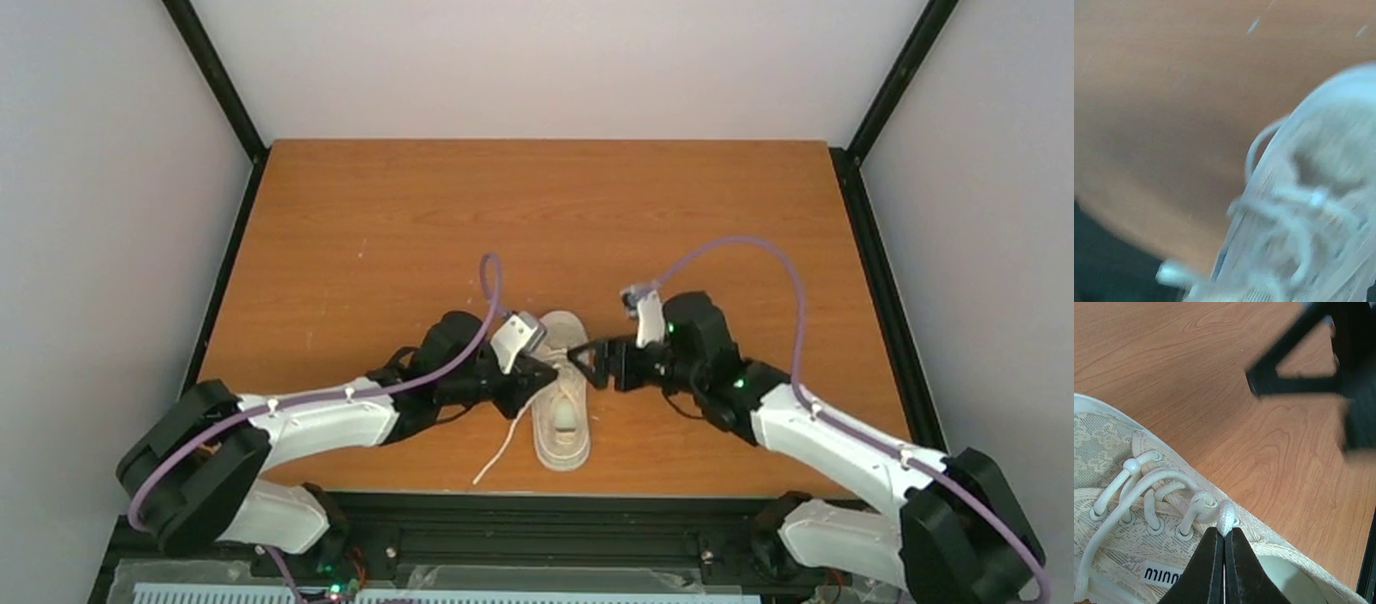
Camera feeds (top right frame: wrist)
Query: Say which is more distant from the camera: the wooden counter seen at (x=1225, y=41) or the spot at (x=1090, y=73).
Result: spot at (x=1090, y=73)
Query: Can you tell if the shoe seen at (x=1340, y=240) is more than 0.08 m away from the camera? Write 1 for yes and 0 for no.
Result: 1
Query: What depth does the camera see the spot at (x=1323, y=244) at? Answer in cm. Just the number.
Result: 16.3
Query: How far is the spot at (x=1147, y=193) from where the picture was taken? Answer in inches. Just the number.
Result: 13.0
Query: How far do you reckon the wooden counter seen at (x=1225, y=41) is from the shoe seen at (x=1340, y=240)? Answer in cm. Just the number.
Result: 23.5
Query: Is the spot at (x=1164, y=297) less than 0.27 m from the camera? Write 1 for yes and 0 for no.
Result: 1
